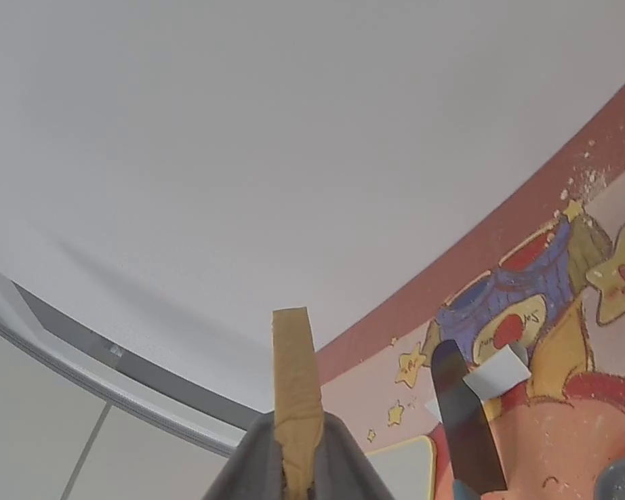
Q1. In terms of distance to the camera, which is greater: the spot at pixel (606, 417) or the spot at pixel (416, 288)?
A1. That would be the spot at pixel (416, 288).

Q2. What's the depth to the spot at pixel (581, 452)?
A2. It's 0.189m away.

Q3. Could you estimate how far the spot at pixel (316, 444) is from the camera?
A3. About 0.078m from the camera.

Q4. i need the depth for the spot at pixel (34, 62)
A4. Estimated at 0.447m.

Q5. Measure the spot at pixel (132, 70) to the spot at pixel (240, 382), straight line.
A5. 1.139m or so.

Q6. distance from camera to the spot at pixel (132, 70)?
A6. Looks like 0.424m.

